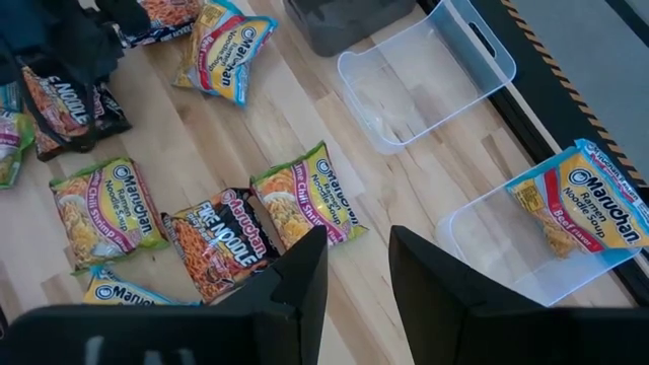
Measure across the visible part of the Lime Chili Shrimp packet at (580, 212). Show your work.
Physical size ≈ 10.9 cm
Edges: (546, 238), (624, 179)
Size in the image = √((624 - 546)² + (238 - 179)²) = 98 px
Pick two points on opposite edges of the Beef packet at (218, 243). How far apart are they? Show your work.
Physical size ≈ 10.1 cm
Edges: (183, 259), (260, 224)
Size in the image = √((260 - 183)² + (259 - 224)²) = 85 px
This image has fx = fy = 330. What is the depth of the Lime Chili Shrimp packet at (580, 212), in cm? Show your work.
Depth = focal length · physical size / size in the image = 330 · 10.9 / 98 = 36.7 cm
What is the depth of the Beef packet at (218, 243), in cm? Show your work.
Depth = focal length · physical size / size in the image = 330 · 10.1 / 85 = 39.2 cm
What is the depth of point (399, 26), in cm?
50.3
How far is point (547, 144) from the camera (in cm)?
45.5
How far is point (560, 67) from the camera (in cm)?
136.8
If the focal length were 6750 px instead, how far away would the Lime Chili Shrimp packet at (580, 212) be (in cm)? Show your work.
Depth = focal length · physical size / size in the image = 6750 · 10.9 / 98 = 750.8 cm
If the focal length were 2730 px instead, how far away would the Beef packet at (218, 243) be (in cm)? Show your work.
Depth = focal length · physical size / size in the image = 2730 · 10.1 / 85 = 324.4 cm
